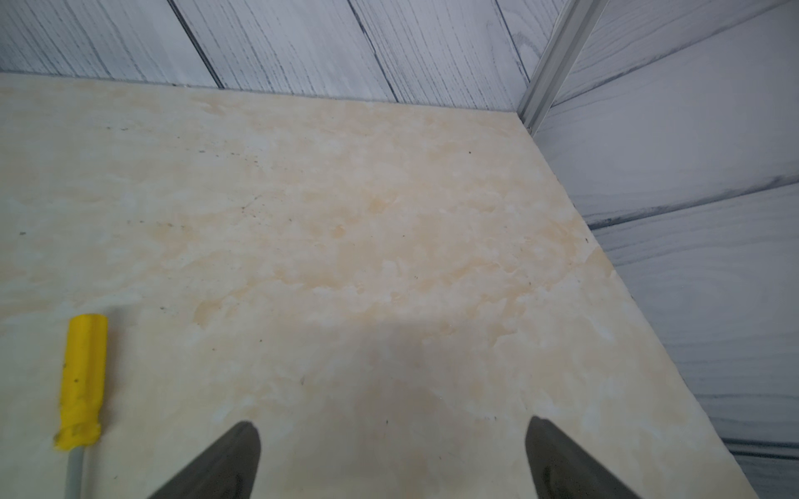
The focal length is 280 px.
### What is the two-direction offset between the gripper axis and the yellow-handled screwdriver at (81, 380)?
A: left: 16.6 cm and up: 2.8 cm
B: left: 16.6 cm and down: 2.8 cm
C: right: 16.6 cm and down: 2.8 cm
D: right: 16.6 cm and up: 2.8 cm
B: left: 16.6 cm and down: 2.8 cm

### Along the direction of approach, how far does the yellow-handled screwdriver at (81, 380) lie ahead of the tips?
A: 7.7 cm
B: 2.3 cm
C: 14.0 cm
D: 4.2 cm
D: 4.2 cm

